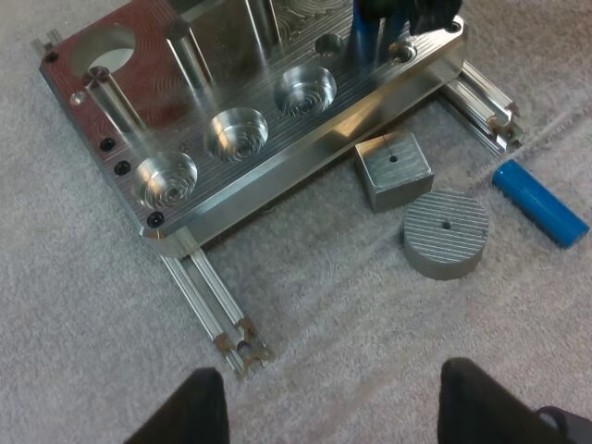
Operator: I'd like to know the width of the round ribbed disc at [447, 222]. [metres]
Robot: Around 0.048 m, I'd say.
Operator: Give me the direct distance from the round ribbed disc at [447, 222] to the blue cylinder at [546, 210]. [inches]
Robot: That's roughly 2.5 in.
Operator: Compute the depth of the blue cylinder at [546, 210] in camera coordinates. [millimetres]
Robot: Approximately 346 mm.
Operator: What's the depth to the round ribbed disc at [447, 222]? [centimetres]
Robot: About 33.7 cm.
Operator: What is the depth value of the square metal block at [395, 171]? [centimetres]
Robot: Looks like 35.5 cm.
